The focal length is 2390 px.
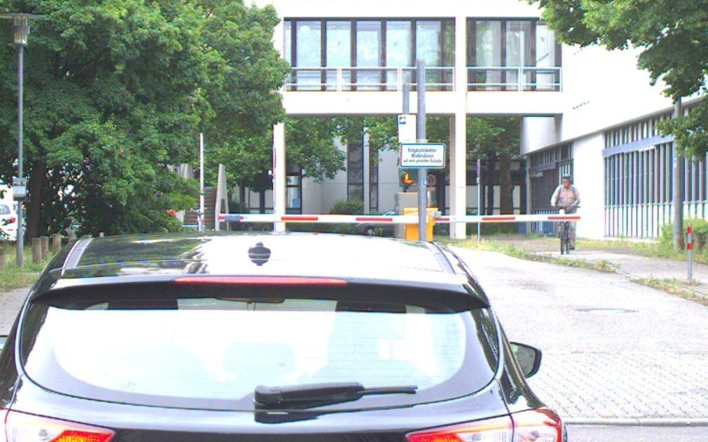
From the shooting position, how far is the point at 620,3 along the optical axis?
42567mm

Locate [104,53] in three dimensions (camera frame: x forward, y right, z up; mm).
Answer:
(52689, -5500, 3679)

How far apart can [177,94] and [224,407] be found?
4713 centimetres

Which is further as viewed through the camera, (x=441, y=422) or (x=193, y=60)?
(x=193, y=60)

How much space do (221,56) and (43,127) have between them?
4.46 meters

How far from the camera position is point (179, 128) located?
172 ft

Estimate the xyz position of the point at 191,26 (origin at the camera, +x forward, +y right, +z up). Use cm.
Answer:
(5113, -347, 414)

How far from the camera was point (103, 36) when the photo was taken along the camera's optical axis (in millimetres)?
50062

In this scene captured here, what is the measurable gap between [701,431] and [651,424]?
732mm

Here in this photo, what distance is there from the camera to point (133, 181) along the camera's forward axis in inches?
1994

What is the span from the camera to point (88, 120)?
51.0 metres

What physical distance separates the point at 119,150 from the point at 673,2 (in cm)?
1270

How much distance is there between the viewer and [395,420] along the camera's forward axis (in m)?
5.87

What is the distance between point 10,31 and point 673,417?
34.0 metres

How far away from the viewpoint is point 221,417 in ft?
19.4

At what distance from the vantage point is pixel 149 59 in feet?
170

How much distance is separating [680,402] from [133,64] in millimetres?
36225

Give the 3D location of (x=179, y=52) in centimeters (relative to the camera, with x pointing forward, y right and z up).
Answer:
(5109, -371, 357)

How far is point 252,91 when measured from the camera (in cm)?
5871

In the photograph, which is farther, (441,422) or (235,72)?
(235,72)
